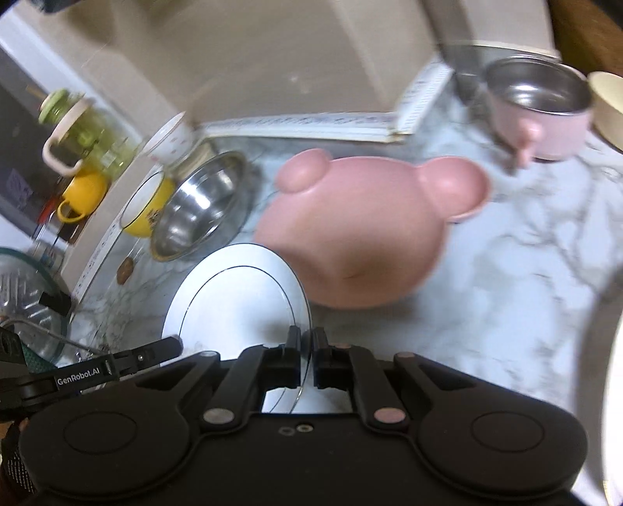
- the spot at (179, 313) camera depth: 211 millimetres
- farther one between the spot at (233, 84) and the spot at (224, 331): The spot at (233, 84)
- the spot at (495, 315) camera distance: 180 millimetres
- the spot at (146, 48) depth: 316 millimetres
